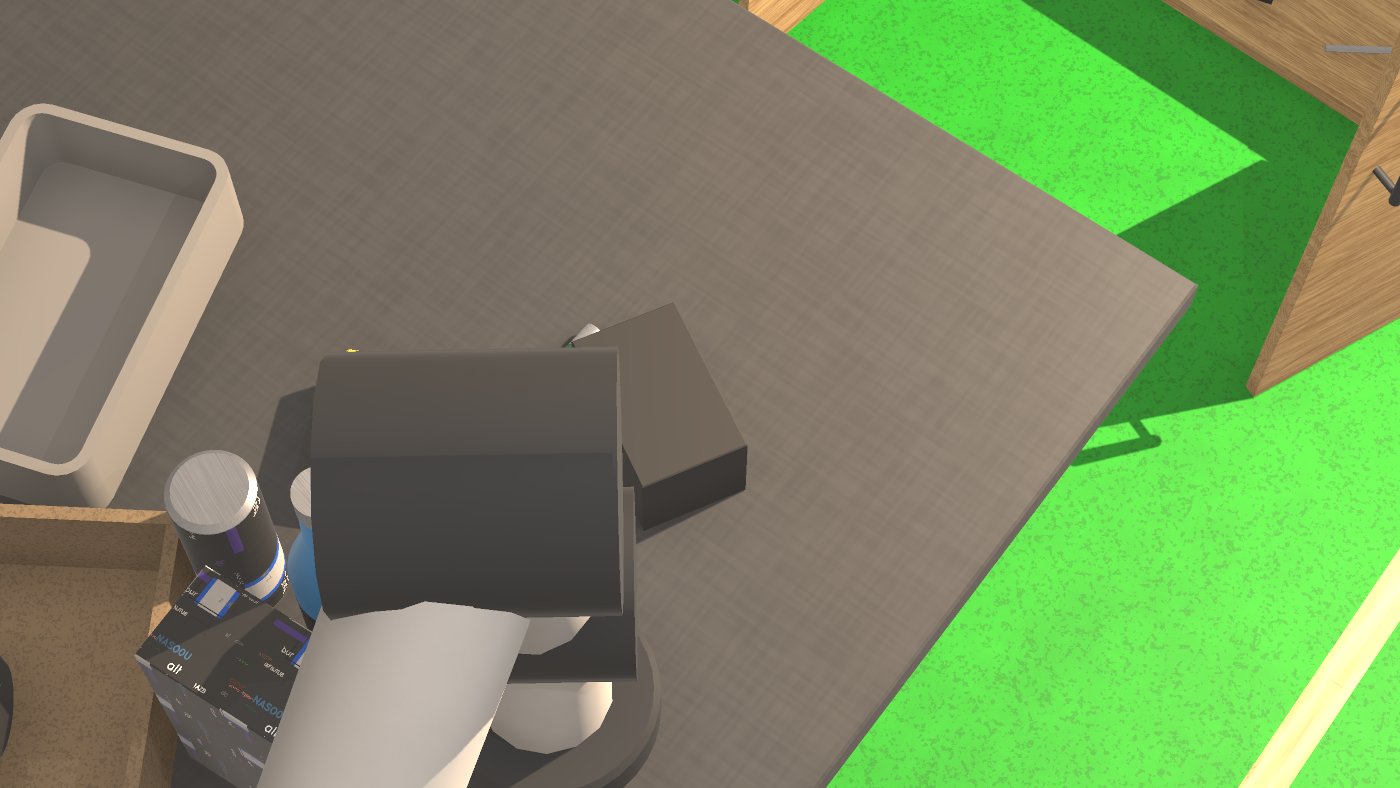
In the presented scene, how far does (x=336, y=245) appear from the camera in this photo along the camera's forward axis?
5.315 feet

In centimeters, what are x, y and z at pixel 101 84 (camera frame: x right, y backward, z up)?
(-41.0, -167.8, 21.2)

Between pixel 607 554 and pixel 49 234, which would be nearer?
pixel 607 554

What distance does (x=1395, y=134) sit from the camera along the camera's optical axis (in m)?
2.05

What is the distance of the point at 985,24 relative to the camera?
265.1 centimetres

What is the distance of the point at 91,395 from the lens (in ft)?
5.13

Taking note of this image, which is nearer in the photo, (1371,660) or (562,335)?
(1371,660)

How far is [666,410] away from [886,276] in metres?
0.20

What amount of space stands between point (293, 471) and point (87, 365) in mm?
156

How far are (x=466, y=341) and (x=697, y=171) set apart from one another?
0.651 feet

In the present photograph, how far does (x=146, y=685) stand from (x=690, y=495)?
1.133ft

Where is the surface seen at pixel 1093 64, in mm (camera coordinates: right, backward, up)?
(422, -2627, 353)

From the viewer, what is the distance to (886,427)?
5.117 feet

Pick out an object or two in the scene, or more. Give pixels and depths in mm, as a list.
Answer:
- box [671,419]: 1490 mm
- can [227,523]: 1382 mm

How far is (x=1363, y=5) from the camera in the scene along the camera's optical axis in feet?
8.67

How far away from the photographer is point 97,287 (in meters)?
1.60

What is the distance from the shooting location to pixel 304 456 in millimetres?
1549

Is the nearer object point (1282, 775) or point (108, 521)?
point (1282, 775)
